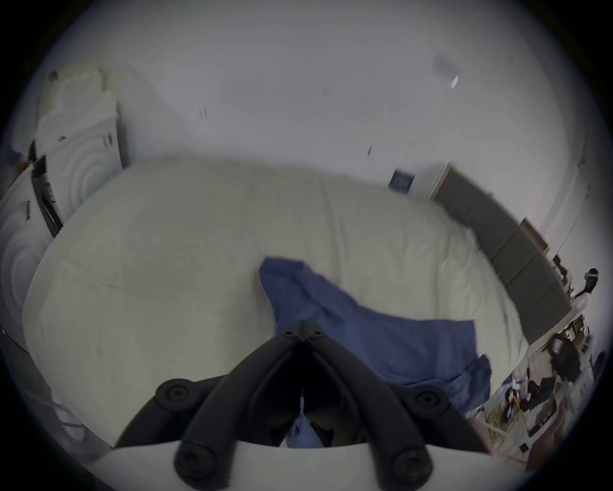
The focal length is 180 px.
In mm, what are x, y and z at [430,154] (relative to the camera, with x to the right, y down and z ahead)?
(823, -613, 924)

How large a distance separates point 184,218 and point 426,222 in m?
0.994

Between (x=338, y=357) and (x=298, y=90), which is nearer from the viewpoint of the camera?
(x=338, y=357)

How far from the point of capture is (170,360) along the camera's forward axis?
0.203m

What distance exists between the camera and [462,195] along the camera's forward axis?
79.6cm

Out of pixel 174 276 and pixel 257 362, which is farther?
pixel 174 276

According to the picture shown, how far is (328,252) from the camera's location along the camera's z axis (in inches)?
18.28

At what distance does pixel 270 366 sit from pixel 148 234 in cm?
50.7

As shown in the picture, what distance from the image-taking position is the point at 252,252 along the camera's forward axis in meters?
0.407

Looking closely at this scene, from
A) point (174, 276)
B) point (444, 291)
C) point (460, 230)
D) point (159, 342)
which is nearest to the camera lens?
point (159, 342)

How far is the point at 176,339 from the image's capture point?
9.08 inches

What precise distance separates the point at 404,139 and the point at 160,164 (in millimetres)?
1363

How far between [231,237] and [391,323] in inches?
16.78

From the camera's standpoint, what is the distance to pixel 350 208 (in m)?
0.667

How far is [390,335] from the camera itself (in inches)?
12.90

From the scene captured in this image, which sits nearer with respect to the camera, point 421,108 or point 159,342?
point 159,342

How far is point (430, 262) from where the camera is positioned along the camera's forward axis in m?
0.536

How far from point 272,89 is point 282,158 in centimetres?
39.7

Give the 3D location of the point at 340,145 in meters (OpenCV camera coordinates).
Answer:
(0.190, -0.564, 0.903)

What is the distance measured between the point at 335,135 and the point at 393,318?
91.8 cm

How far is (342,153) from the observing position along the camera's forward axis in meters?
0.937

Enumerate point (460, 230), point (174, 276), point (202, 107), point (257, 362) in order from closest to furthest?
point (257, 362) < point (174, 276) < point (202, 107) < point (460, 230)

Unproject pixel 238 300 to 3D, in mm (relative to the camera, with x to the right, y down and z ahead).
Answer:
(-129, 102, 316)
